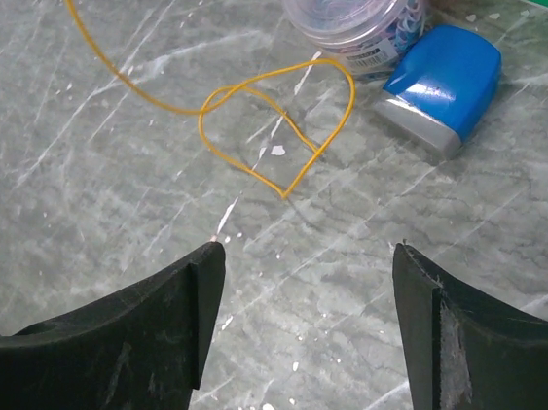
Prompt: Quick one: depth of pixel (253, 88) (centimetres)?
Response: 25.9

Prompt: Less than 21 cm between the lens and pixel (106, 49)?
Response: No

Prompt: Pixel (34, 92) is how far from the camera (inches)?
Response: 14.8

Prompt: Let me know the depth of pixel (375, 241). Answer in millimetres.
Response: 208

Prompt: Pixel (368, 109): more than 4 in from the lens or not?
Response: Yes

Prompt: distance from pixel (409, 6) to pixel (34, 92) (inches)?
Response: 12.8

